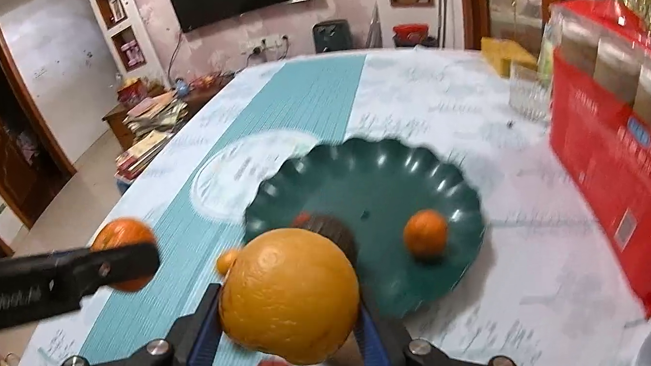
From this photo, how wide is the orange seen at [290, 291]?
About 2 in across.

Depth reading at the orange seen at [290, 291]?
Roughly 4 in.

